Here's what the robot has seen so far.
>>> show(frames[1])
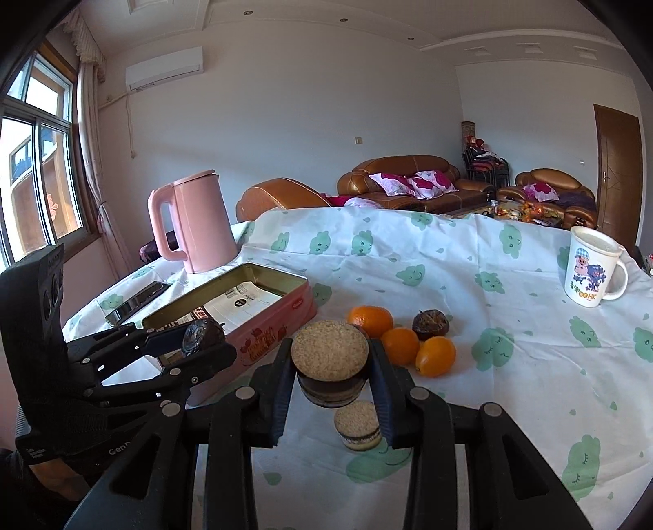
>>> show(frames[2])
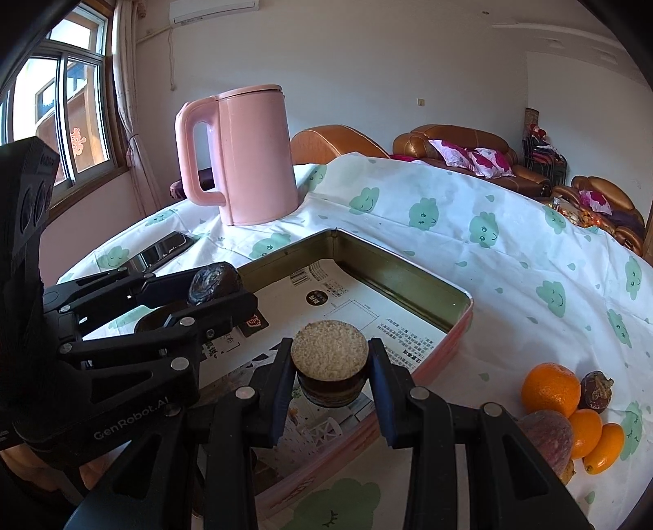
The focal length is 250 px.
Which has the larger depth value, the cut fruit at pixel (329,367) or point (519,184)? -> Point (519,184)
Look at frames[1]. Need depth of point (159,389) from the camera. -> 10 centimetres
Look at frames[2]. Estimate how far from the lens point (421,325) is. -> 19 centimetres
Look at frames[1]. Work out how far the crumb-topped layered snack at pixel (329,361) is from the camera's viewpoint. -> 10 centimetres
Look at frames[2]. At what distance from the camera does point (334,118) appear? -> 206 centimetres
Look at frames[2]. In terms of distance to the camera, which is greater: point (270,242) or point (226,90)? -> Point (226,90)
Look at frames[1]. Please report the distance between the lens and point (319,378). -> 10 centimetres
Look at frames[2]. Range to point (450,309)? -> 17 centimetres
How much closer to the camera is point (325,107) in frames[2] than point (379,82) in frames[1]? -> 58 centimetres
